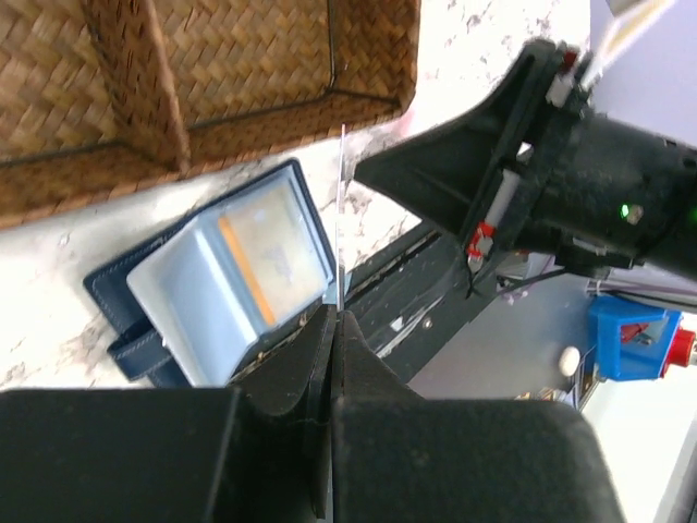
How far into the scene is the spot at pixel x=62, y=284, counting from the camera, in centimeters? 22.0 cm
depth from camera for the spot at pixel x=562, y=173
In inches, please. 7.5 in
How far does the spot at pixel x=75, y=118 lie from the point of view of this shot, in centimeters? 20.7 cm
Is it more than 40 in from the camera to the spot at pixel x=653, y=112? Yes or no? No
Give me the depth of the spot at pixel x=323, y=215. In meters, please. 0.331 m
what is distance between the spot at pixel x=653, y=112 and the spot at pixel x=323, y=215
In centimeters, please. 57.6 cm
